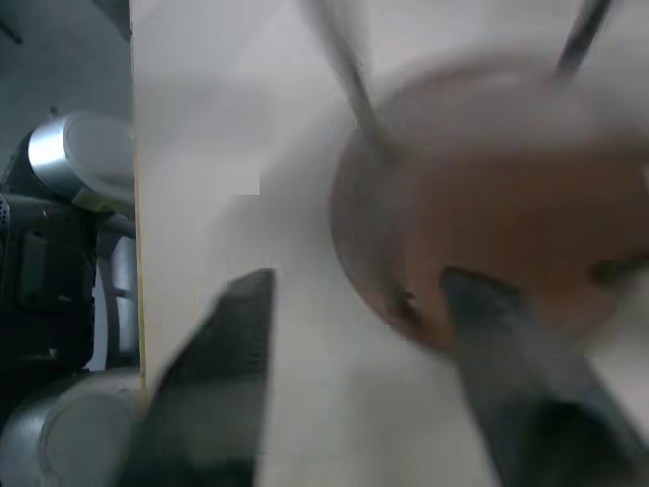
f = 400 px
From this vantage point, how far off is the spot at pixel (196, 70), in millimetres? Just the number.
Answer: 196
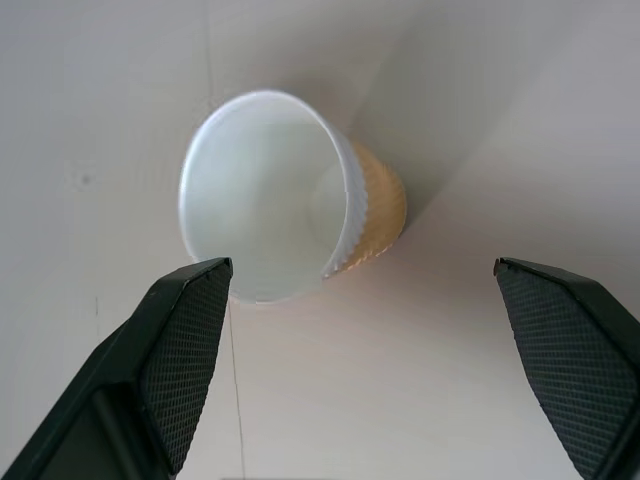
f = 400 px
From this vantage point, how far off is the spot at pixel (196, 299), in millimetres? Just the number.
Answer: 79
